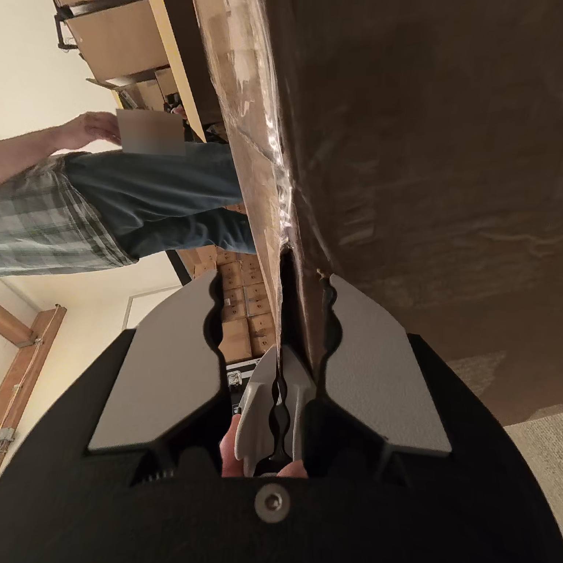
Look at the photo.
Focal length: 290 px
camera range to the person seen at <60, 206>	74.6 centimetres.
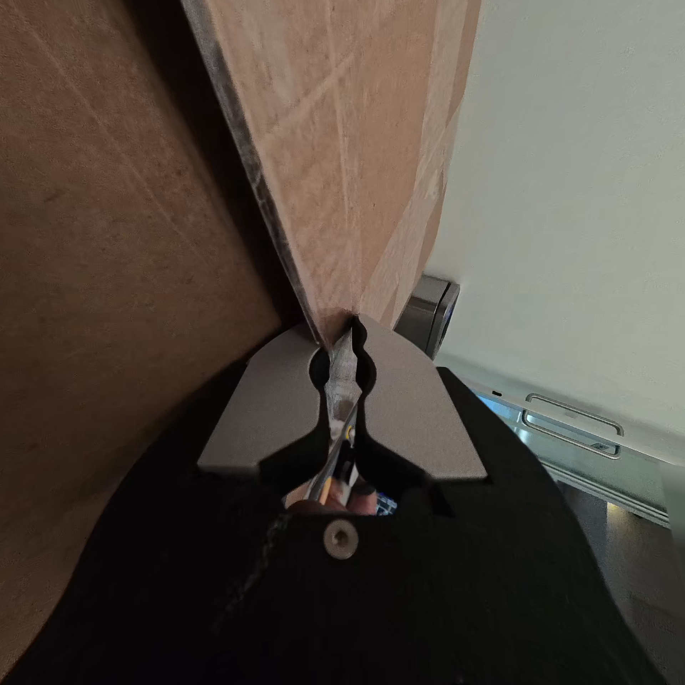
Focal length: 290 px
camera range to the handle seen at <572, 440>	140.3 centimetres.
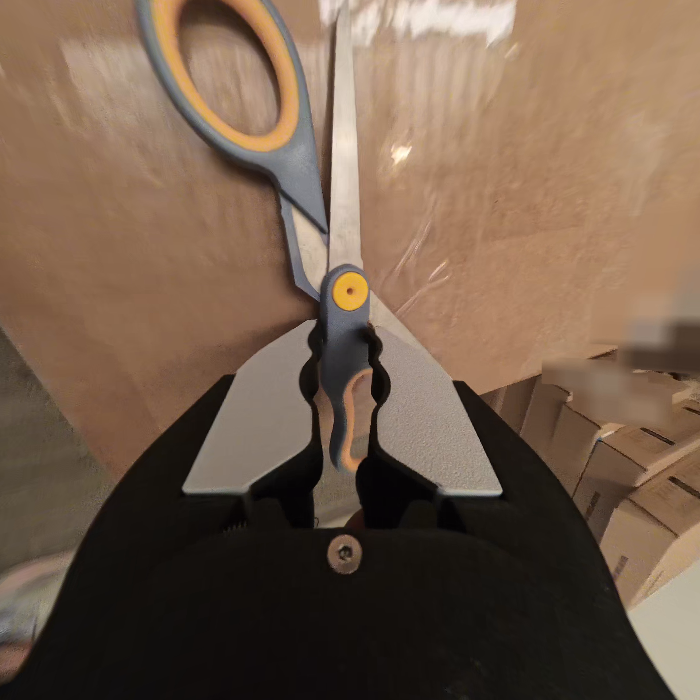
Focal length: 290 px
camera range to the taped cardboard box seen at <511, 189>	15.0 centimetres.
